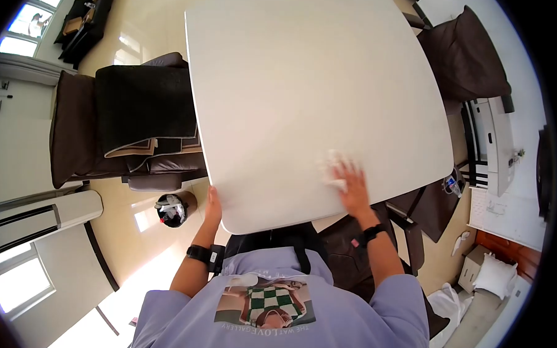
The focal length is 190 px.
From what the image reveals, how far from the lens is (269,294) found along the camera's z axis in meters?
0.236

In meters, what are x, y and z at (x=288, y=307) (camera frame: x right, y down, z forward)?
(0.018, 0.180, 0.211)

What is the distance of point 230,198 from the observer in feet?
1.947

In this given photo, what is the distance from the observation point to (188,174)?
2.758ft

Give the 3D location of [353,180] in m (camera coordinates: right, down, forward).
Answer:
(0.230, 0.018, 0.546)

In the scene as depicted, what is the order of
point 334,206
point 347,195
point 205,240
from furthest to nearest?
1. point 334,206
2. point 347,195
3. point 205,240

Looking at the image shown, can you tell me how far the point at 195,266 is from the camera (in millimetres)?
360

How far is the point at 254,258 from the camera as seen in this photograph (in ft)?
1.443

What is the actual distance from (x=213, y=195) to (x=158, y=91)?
576 mm

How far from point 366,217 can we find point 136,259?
259.5 centimetres

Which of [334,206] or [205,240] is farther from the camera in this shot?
[334,206]

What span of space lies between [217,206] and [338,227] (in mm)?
688

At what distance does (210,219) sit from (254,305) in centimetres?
28.1

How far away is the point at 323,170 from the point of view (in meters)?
0.557

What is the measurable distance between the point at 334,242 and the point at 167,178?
0.842 m

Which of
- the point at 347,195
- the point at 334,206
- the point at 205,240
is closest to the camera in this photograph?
the point at 205,240

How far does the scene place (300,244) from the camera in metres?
0.486

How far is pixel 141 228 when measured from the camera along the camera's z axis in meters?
3.593

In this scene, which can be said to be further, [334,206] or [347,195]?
[334,206]

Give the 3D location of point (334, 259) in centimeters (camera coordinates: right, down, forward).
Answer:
(28.9, 42.9, 86.3)

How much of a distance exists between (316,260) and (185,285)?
0.330 metres

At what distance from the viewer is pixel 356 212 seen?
51.0cm
